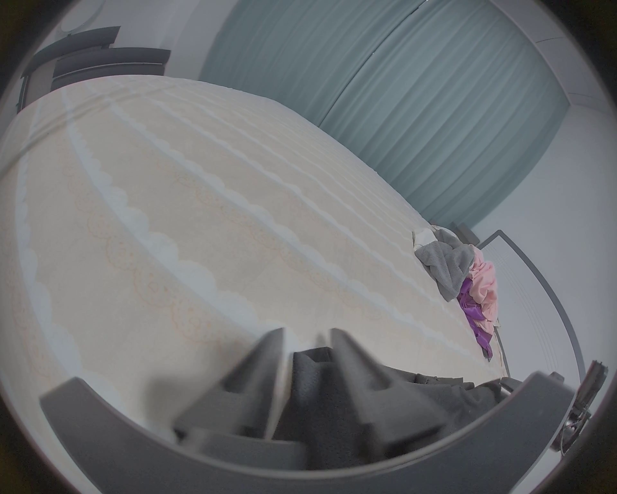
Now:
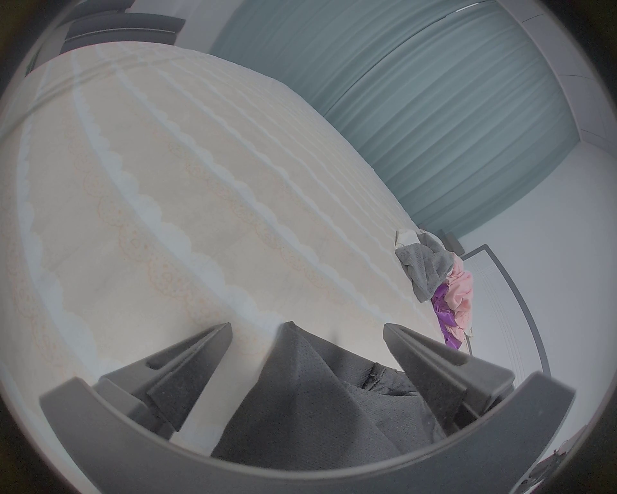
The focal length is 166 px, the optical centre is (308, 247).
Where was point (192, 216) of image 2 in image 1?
[211, 249]
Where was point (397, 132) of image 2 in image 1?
[394, 132]
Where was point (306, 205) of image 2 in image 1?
[325, 220]
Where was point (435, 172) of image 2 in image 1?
[438, 165]
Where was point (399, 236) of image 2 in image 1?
[416, 237]
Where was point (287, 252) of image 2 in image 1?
[316, 274]
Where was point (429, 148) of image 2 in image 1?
[428, 142]
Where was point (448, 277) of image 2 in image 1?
[471, 271]
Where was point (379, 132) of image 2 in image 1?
[376, 134]
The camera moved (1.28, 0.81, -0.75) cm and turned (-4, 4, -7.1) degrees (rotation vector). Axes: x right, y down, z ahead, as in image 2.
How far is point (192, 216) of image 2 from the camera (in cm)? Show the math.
In image 1: (211, 249)
Lens distortion: too large to triangulate
Depth by eye ≈ 9.8 cm
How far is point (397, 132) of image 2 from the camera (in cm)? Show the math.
In image 1: (394, 132)
Lens distortion: too large to triangulate
Depth by eye ≈ 105.5 cm
